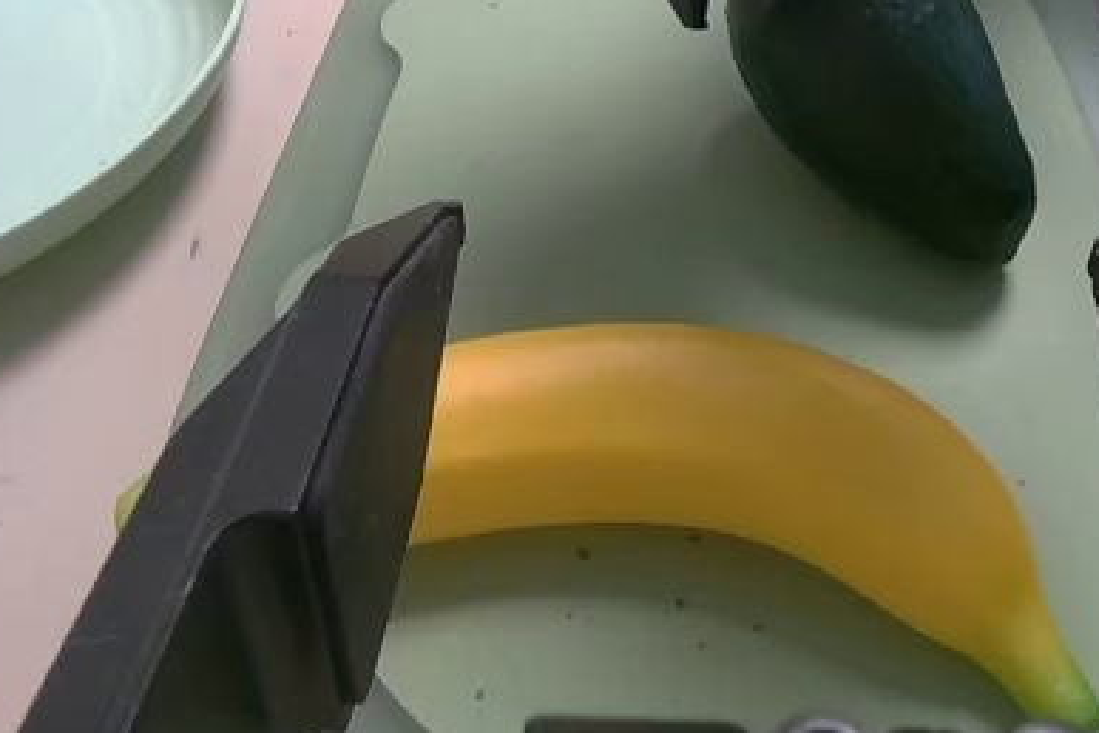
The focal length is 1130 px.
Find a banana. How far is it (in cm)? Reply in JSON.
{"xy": [762, 438], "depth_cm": 20.0}
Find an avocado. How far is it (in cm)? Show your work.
Pixel: (864, 55)
Edge pixels: (781, 138), (989, 46)
Apparent size = √((989 - 781)² + (138 - 46)²) = 227 px
Real size ≈ 5.4 cm
Depth = focal length × real size / apparent size = 1130 × 5.4 / 227 = 26.9 cm
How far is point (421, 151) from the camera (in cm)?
29.0
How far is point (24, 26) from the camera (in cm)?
31.2
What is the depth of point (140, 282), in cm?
25.7
